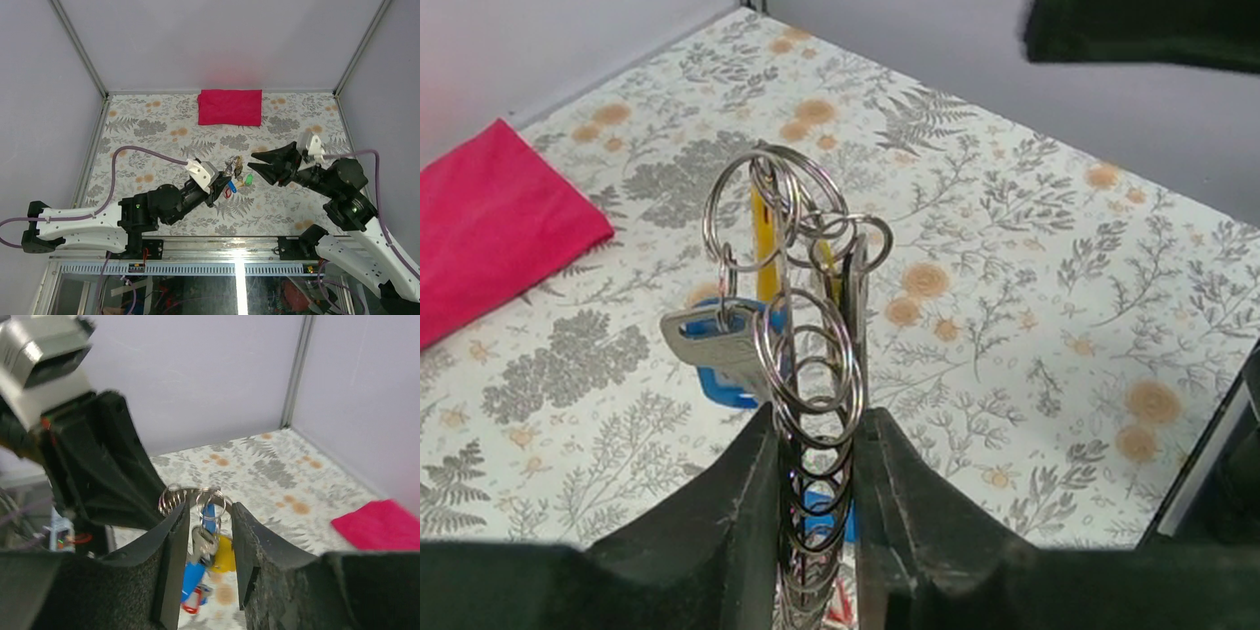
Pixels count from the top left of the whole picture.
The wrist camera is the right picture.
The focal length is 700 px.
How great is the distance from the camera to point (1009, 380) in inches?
20.95

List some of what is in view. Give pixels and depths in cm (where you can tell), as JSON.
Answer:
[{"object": "keyring", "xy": [789, 196]}, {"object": "bench", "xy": [1010, 238], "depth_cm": 63.0}]

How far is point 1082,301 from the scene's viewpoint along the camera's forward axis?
583mm

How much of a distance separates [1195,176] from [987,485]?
1.414 feet

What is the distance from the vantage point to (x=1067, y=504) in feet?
1.534

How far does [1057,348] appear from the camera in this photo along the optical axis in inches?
21.69

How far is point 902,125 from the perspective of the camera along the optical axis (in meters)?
0.740

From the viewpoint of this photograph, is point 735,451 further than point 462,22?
No

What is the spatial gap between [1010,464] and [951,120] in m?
0.402

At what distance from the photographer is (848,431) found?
0.124 meters

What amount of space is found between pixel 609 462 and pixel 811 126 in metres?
0.412

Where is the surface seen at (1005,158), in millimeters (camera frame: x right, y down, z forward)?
(165, -157, 705)

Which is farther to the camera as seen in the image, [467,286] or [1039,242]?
[1039,242]

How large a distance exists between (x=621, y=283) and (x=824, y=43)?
0.422m

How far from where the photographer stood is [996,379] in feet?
1.750

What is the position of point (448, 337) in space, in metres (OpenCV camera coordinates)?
(-0.319, 0.018, 0.563)

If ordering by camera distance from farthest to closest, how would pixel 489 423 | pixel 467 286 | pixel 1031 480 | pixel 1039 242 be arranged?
pixel 1039 242 > pixel 467 286 > pixel 489 423 > pixel 1031 480

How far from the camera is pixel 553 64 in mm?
770
